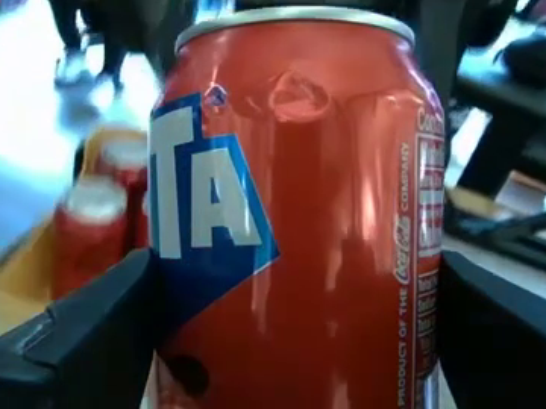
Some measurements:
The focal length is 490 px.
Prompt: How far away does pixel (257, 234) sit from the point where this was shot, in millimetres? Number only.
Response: 81

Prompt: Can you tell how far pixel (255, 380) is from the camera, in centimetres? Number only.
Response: 8.2

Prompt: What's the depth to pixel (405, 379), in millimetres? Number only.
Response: 87

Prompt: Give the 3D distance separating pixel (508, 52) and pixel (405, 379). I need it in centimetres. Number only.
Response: 123.1

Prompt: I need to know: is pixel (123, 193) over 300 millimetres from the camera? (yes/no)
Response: yes

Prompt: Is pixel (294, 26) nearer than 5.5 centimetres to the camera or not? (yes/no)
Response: no

